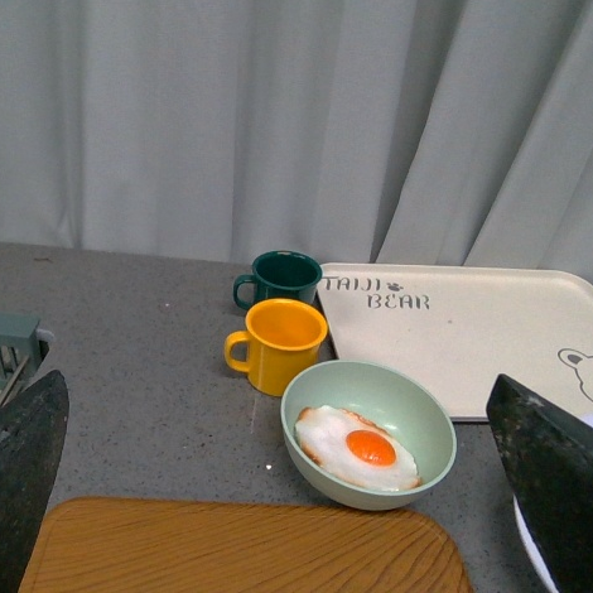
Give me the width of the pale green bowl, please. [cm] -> 13.4
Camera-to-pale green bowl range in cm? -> 44.4
